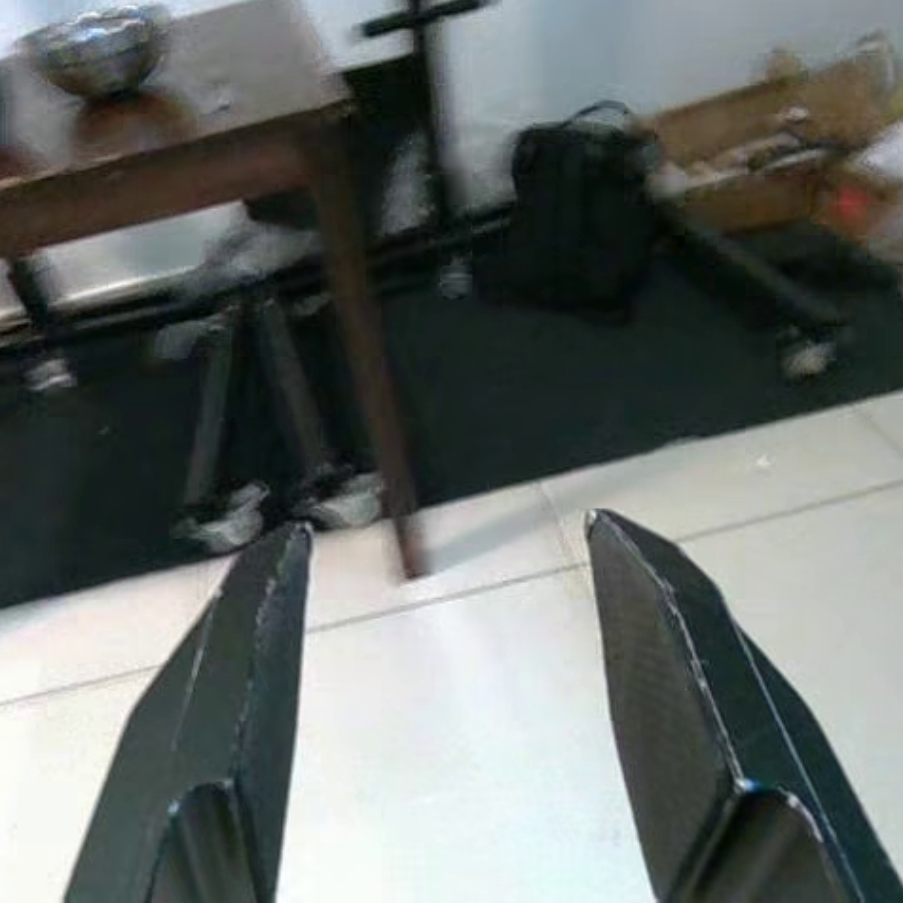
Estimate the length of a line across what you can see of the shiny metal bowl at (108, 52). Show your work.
True size ≈ 14.2 cm
Edges: (36, 69), (168, 39)
Apparent size = √((168 - 36)² + (69 - 39)²) = 135 px
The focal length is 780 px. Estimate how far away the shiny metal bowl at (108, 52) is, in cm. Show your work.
Distance = focal length × true size / apparent size = 780 × 14.2 / 135 = 82.0 cm
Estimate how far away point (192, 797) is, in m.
0.067
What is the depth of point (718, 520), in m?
1.048
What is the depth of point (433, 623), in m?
1.012
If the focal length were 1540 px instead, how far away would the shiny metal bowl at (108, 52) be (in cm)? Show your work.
Distance = focal length × true size / apparent size = 1540 × 14.2 / 135 = 162.0 cm
